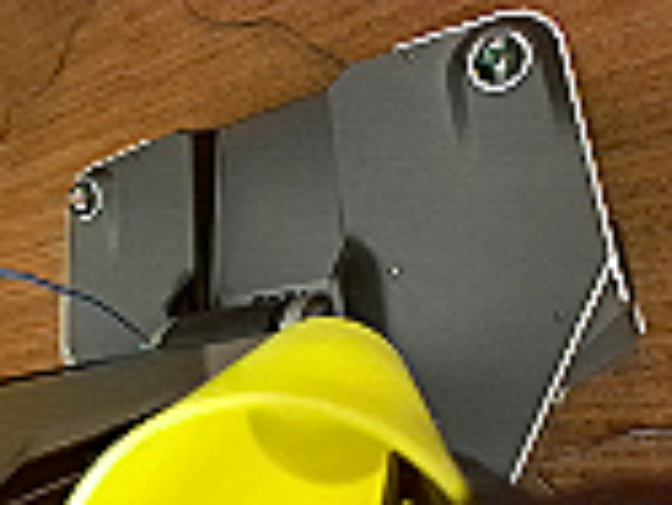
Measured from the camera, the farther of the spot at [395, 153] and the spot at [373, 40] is the spot at [373, 40].
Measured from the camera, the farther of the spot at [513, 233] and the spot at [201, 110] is the spot at [201, 110].
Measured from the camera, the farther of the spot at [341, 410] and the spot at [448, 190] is the spot at [448, 190].
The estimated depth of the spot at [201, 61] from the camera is 810 mm.
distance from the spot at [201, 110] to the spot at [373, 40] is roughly 292 mm
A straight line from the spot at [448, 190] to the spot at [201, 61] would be 554 mm long.
